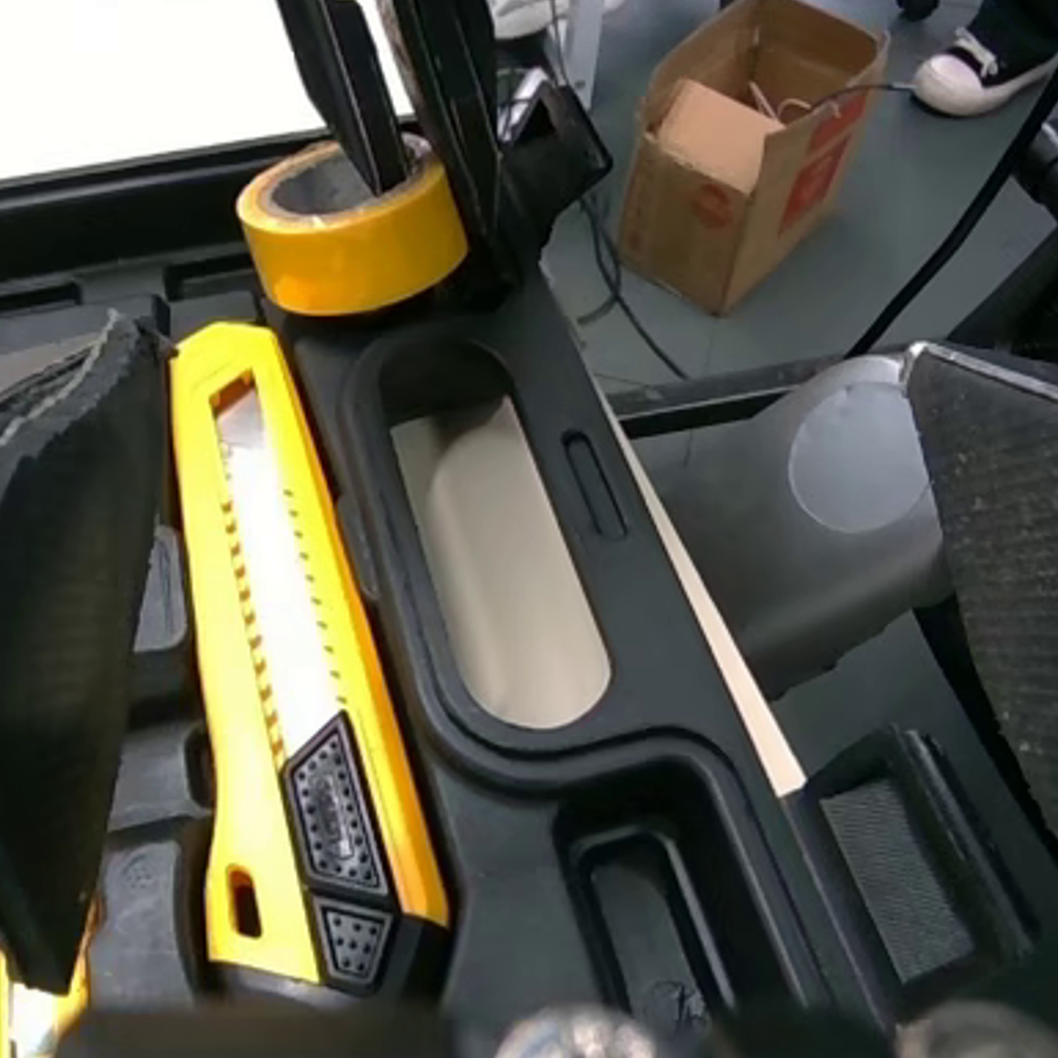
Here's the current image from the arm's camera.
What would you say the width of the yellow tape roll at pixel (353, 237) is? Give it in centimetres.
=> Around 4.3 centimetres.
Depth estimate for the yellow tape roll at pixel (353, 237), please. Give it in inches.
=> Around 8.5 inches.
